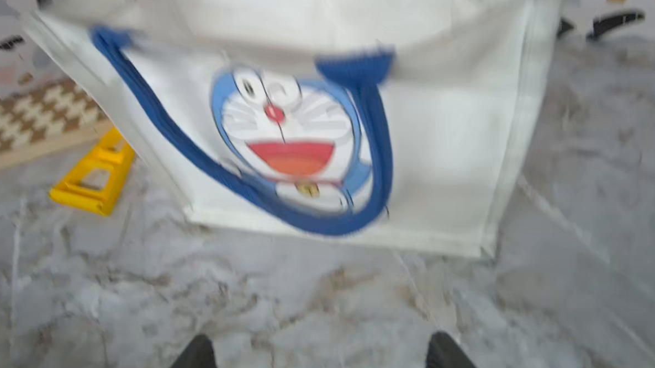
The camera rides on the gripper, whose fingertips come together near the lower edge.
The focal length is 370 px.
Relative to the hand, does the bag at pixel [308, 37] fall on the left or right?
left
Depth estimate for the bag, please. Give it in centimeters.
37.7
In the wrist camera's image, what's the vertical gap between the bag and the gripper's pointing direction in centimeters? Positive means up.
+0.8
